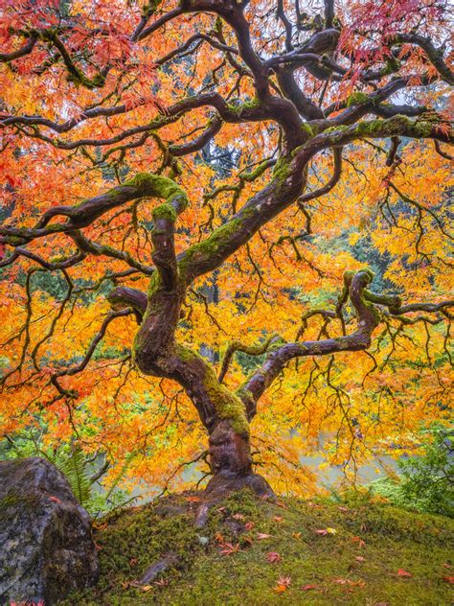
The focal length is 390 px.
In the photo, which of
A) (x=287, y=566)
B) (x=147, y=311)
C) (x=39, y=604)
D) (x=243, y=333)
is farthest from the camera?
(x=243, y=333)

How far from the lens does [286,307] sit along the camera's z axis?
5.32 m

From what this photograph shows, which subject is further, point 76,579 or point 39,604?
point 76,579

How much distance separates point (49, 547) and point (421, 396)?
192 inches

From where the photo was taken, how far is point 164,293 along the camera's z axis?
2.69 meters

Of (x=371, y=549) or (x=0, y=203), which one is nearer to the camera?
(x=371, y=549)

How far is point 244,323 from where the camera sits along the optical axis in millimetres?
5441

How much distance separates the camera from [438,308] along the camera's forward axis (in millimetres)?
3867

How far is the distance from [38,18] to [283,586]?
3165 millimetres

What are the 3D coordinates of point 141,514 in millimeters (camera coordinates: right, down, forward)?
(-646, 1591, 2930)

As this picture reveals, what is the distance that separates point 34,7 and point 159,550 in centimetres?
311

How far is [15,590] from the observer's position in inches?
76.2

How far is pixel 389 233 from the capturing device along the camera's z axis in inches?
236

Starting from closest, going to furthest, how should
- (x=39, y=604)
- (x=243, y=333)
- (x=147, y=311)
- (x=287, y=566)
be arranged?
1. (x=39, y=604)
2. (x=287, y=566)
3. (x=147, y=311)
4. (x=243, y=333)

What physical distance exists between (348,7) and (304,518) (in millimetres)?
4240

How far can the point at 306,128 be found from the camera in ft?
10.6

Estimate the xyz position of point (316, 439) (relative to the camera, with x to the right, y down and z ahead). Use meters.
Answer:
(1.54, 2.35, 6.69)

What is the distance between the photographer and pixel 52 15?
2172mm

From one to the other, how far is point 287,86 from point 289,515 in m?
3.58

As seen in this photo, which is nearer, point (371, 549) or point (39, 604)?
point (39, 604)

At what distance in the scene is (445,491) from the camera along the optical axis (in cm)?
471

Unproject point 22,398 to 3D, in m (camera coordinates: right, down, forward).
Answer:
(-2.31, 1.08, 4.40)

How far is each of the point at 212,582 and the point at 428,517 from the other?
90.4 inches
